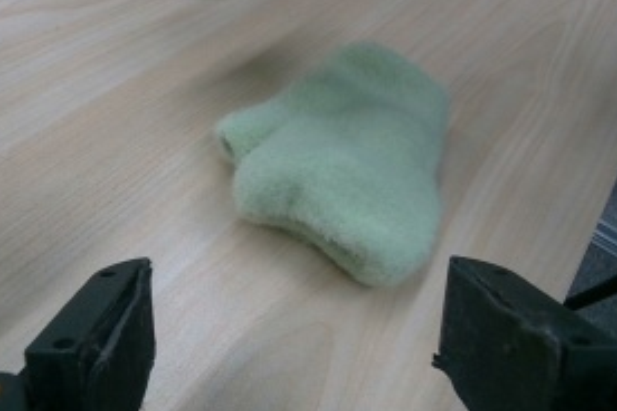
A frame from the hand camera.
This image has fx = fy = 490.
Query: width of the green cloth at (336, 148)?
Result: 7.7cm.
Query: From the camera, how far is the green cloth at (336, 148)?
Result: 17.1cm.
